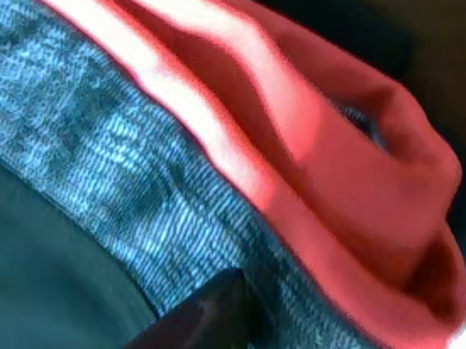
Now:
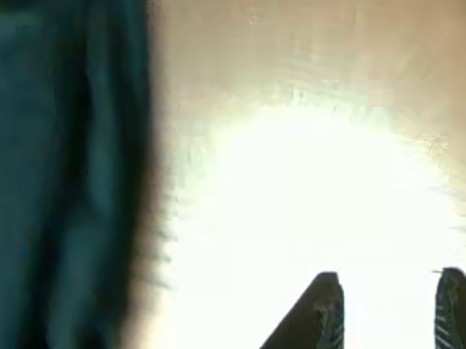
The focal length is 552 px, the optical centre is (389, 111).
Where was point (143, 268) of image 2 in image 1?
hidden
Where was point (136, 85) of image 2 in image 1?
hidden
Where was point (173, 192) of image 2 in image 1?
hidden
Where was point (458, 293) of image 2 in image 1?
on the gripper
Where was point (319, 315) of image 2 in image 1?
on the gripper
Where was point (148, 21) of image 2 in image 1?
out of view
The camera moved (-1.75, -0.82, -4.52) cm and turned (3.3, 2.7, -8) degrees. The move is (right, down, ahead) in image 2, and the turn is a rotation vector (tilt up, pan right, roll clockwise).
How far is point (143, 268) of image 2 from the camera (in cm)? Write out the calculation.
In image 1: hidden, so can't triangulate
Depth ~ 19.8 cm
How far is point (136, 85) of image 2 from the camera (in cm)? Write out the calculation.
In image 1: hidden, so can't triangulate
Depth ~ 18.7 cm
